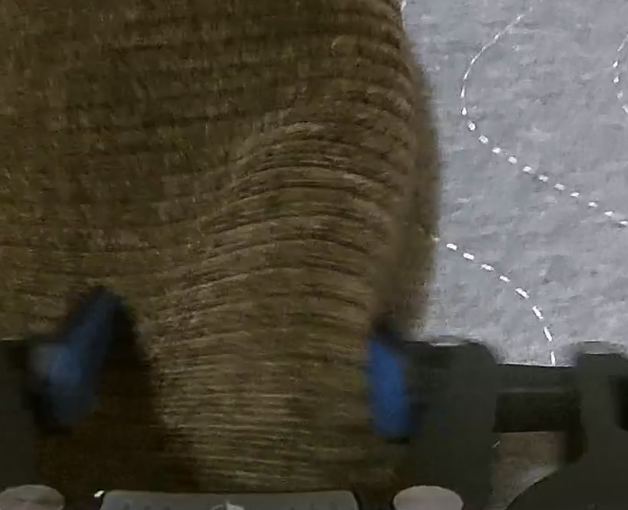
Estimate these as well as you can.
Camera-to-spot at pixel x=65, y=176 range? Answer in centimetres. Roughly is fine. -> ~13 cm
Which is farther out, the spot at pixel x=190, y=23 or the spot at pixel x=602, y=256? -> The spot at pixel x=602, y=256
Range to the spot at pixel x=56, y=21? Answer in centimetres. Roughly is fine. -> ~13 cm
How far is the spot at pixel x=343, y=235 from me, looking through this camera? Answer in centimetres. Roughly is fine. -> ~12 cm
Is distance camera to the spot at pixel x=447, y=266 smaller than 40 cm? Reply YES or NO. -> YES
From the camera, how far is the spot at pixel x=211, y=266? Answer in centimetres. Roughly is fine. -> ~12 cm
